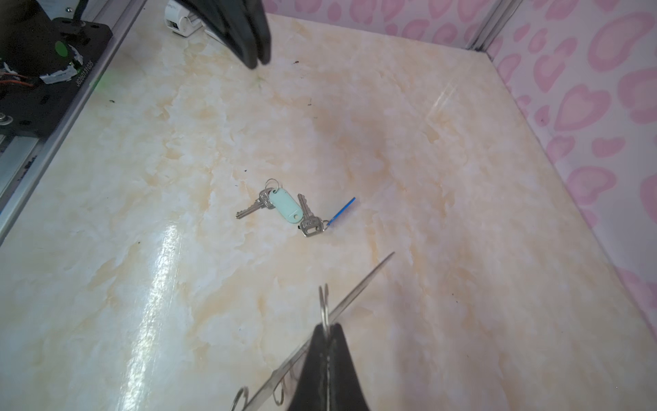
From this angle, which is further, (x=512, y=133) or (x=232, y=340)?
(x=512, y=133)

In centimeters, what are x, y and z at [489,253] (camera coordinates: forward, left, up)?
(29.7, -21.1, -5.7)

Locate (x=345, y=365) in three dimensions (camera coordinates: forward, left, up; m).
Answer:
(0.071, -0.006, -0.046)

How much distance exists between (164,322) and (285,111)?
11.03 inches

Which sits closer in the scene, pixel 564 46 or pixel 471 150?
pixel 471 150

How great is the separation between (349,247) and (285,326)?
0.102 meters

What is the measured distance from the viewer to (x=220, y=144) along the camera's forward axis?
0.297m

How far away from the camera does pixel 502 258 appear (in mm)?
297

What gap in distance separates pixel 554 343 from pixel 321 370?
336 mm

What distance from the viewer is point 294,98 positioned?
1.176ft

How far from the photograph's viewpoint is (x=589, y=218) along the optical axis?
37.5cm

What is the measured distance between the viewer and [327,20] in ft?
1.793

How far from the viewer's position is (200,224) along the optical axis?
247mm

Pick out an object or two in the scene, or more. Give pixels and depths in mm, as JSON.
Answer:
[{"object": "blue tag", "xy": [340, 212], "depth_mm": 282}, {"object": "keys", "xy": [309, 224], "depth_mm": 268}, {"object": "mint tag", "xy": [284, 208], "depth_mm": 271}]

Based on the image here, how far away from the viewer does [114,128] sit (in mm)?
280

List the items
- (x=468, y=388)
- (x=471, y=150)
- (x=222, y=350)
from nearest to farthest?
(x=222, y=350)
(x=468, y=388)
(x=471, y=150)

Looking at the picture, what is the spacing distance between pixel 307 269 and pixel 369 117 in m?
0.248

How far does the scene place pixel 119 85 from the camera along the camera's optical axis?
30.9 centimetres
